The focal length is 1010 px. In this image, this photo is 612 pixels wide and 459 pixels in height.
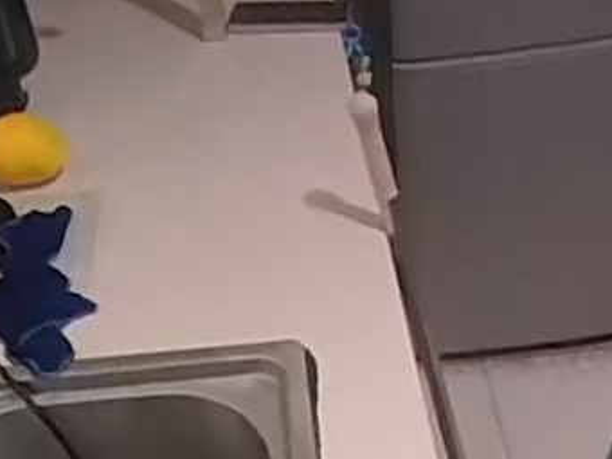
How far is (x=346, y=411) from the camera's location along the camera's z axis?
156.3cm

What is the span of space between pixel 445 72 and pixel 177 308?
529mm

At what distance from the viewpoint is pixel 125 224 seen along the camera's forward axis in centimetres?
145.5

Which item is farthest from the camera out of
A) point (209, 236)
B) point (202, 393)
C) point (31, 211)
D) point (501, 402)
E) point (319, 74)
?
point (501, 402)

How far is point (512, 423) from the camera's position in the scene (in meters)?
1.623

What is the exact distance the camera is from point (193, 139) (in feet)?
4.546

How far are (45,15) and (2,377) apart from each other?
2.131 ft

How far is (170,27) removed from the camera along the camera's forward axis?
131.6cm

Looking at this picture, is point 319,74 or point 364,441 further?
point 364,441

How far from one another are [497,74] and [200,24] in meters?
0.487

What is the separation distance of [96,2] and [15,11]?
24.6 cm

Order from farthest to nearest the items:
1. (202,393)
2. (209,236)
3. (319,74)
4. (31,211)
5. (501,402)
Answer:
(501,402) → (209,236) → (319,74) → (31,211) → (202,393)

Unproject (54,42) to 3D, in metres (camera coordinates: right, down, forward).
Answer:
(-0.335, -0.250, 1.327)

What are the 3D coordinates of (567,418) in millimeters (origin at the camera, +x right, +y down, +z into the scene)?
(411, 298, 1621)

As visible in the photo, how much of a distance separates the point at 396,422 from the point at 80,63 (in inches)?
28.35

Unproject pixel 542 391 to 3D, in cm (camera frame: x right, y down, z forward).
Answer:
(38.2, 26.2, 166.2)

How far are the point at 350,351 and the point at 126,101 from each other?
49.9 centimetres

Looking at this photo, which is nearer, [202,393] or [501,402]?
[202,393]

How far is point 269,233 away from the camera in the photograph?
57.38 inches

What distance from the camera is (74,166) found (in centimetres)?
105.0

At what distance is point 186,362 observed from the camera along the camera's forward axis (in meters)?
0.841

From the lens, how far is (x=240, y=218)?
1455mm
